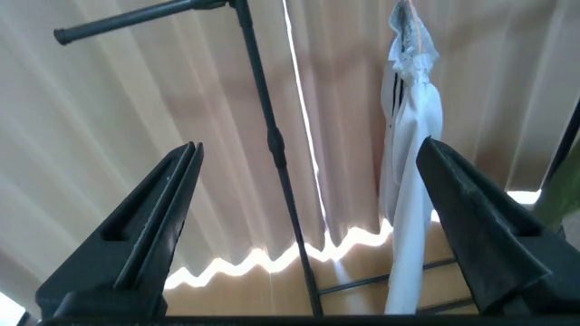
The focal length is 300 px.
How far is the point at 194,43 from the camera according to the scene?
690 millimetres

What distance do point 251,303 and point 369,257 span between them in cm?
52.4

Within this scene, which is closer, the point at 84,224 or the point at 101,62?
the point at 101,62

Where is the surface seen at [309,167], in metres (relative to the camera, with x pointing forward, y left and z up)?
(0.967, -0.070, -0.018)

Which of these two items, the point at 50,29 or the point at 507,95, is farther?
the point at 507,95

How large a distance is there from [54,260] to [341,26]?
51.28 inches

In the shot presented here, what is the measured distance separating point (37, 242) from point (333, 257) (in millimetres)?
1138

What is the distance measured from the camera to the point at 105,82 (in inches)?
28.47

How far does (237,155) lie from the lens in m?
0.90

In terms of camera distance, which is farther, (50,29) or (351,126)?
(351,126)

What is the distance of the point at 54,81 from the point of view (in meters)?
0.70

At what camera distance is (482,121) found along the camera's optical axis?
0.92 metres

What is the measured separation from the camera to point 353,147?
3.109ft

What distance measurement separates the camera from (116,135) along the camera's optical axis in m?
0.81

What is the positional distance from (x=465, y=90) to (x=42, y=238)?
1482 mm

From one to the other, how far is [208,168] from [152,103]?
0.26 metres

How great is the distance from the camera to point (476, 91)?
0.85 meters

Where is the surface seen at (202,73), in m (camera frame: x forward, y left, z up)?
(0.735, 0.216, 0.224)

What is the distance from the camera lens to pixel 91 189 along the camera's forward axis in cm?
91.3

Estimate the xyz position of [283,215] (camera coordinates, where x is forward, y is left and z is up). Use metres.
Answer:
(1.091, 0.019, -0.200)

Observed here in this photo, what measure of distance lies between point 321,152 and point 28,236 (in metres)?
1.06
